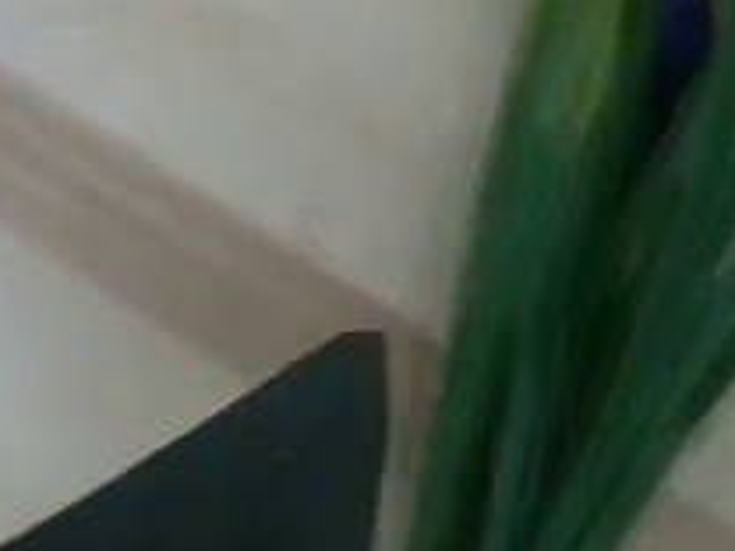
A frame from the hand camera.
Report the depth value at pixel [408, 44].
16.3 centimetres

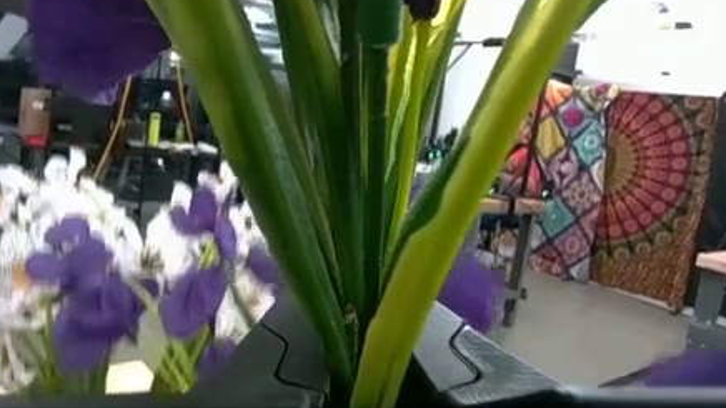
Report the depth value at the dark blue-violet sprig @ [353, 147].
7.7 centimetres

